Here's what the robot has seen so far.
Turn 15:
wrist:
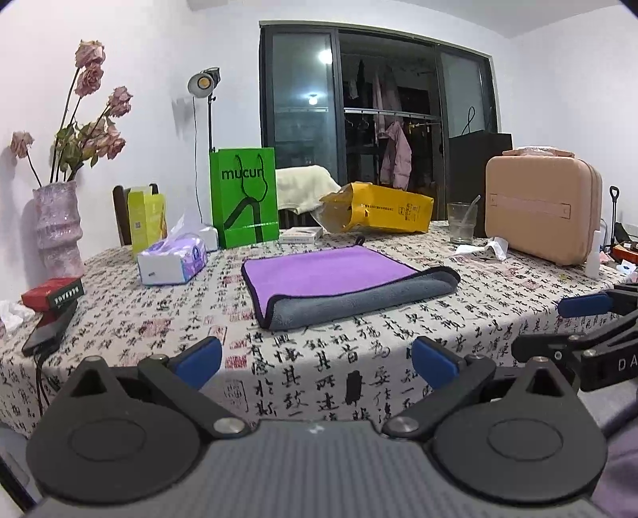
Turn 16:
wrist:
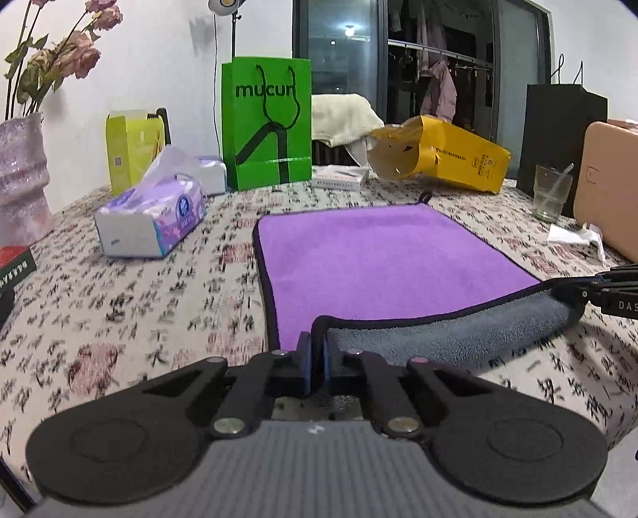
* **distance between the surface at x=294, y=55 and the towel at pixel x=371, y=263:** 200.1 cm
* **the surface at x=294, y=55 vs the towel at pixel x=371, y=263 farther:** The surface at x=294, y=55
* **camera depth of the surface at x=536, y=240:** 37.8 cm
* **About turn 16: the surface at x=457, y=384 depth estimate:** 7.5 cm
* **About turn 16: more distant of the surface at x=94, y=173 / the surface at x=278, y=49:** The surface at x=278, y=49
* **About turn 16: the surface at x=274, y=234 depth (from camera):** 35.0 cm
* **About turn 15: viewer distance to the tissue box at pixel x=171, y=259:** 48.1 cm
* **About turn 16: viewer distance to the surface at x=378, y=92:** 187.8 cm
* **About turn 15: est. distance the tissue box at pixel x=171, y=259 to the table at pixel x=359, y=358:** 37.2 cm
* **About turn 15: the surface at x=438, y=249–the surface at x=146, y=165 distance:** 139.3 cm
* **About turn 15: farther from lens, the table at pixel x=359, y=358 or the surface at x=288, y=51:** The surface at x=288, y=51
